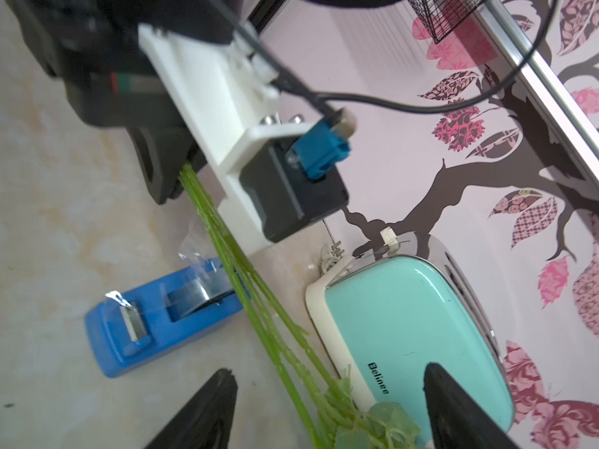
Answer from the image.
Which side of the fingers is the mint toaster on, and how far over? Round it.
Right: 8 cm
